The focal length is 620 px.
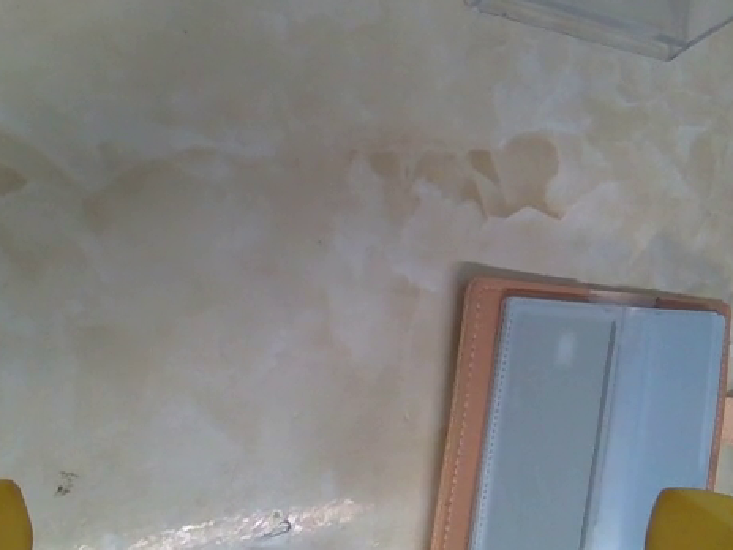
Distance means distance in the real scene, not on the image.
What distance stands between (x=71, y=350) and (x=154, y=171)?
0.043 meters

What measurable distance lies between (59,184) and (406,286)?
3.75 inches

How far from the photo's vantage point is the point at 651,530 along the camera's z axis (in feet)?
0.313

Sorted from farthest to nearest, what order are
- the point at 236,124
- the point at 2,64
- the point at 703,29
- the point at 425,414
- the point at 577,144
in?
the point at 703,29
the point at 577,144
the point at 425,414
the point at 236,124
the point at 2,64

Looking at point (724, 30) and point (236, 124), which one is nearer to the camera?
point (236, 124)

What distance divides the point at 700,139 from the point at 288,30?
0.187 meters

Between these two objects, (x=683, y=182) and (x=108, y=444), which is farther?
(x=683, y=182)

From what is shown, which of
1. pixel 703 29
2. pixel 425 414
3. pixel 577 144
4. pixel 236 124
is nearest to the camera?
pixel 236 124

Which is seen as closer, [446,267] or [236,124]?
[236,124]

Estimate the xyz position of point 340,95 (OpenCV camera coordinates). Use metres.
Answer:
(-0.007, -0.047, 0.163)

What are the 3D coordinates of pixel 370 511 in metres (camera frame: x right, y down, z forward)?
(0.001, 0.068, 0.178)

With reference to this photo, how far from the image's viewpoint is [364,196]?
0.557 ft

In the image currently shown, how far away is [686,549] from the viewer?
0.086m

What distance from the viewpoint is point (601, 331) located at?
21.7 centimetres

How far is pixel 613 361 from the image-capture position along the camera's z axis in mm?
222

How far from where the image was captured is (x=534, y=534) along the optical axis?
0.205m

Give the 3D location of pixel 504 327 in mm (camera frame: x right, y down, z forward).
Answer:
(42, 16, 191)

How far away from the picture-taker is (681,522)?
0.088 metres

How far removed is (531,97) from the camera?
203 millimetres

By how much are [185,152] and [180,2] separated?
3.3 cm

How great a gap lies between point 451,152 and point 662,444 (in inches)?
5.76

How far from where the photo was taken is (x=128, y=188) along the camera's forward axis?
13.5cm

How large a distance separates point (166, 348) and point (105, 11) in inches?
2.93
